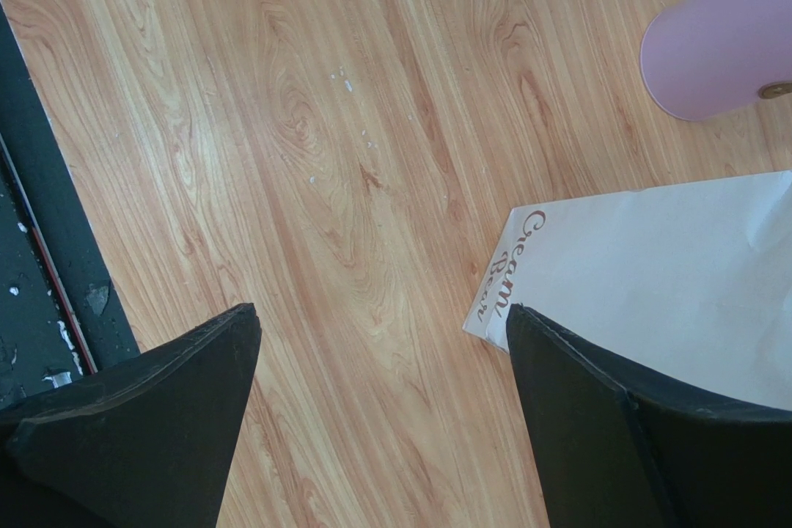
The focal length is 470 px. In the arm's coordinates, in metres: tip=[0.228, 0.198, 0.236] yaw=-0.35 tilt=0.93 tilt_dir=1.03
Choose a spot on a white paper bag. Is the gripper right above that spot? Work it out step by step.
White paper bag: at (694, 286)
Spot straight below the gripper: (316, 290)
Error right in the image ≈ 0.131 m
Error up in the image ≈ 0.008 m
Image right, in the arm's axes = (cos(yaw), sin(yaw)) = (cos(-0.35), sin(-0.35)) = (0.939, -0.343)
Image up, in the arm's axes = (-sin(yaw), cos(yaw)) = (0.343, 0.939)
Move = error right × image right + error up × image up = 0.131 × (0.939, -0.343) + 0.008 × (0.343, 0.939) = (0.126, -0.037) m
Goal = tip + move = (0.228, 0.198) + (0.126, -0.037) = (0.354, 0.161) m
Distance to move = √(0.126² + (-0.037)²) = 0.131 m
Lined up (within 0.02 m)? 0.131 ≥ 0.02, so no
